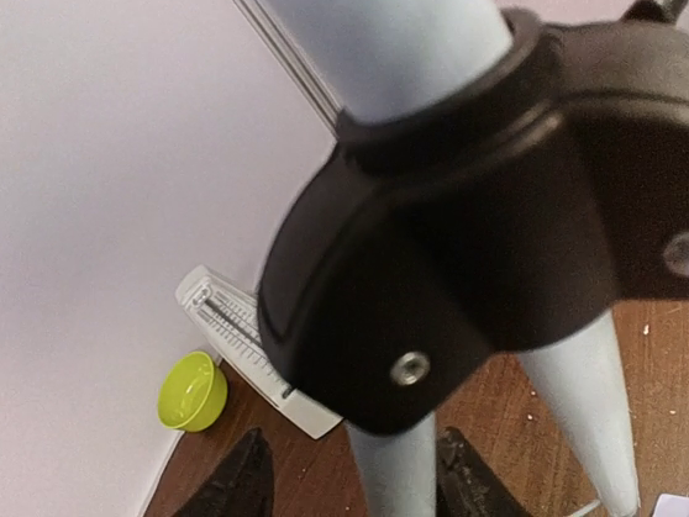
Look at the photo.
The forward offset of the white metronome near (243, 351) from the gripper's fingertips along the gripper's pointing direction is 8.3 in.
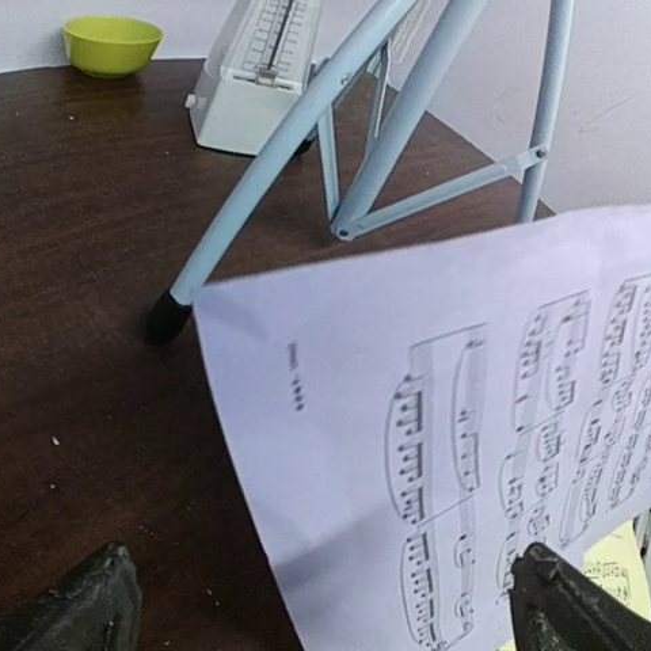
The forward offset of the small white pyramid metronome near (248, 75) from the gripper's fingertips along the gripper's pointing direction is 13.4 in.
